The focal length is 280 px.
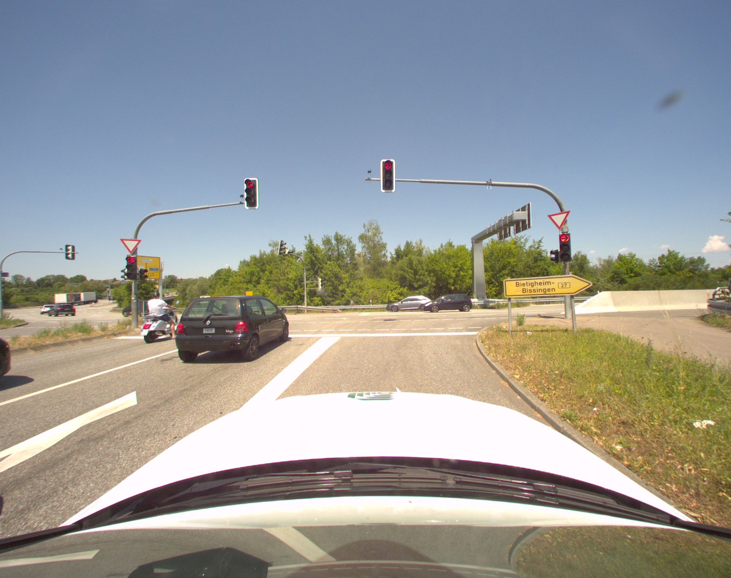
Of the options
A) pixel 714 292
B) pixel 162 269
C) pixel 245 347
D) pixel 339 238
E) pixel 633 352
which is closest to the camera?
pixel 633 352

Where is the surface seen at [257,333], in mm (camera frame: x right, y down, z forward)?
(-2506, 1022, 6559)

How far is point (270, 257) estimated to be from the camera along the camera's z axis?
49.3 metres

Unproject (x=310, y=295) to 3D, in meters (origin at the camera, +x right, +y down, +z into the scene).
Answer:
(-7.30, 0.87, 37.69)

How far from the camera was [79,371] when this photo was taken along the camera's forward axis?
556cm

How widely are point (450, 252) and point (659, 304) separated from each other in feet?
62.9

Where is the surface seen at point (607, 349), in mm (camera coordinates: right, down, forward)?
(4250, 1039, 4930)

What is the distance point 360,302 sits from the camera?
1372 inches

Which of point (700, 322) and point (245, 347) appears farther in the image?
point (700, 322)

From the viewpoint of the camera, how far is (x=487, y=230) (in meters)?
27.9

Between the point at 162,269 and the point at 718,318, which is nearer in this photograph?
the point at 718,318

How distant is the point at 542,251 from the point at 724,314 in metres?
30.2

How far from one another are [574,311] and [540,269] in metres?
24.7

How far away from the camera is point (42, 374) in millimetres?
5275

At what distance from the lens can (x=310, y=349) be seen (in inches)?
281

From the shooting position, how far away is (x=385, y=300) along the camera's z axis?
110 feet

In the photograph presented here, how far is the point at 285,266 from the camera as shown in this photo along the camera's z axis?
140ft

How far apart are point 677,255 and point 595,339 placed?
10805 cm

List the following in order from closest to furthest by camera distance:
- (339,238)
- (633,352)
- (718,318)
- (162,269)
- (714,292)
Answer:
(633,352)
(718,318)
(714,292)
(339,238)
(162,269)

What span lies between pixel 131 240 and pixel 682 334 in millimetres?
20686

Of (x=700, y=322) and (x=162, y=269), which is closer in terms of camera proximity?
(x=700, y=322)

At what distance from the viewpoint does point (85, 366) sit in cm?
589

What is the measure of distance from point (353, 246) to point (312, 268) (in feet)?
21.3
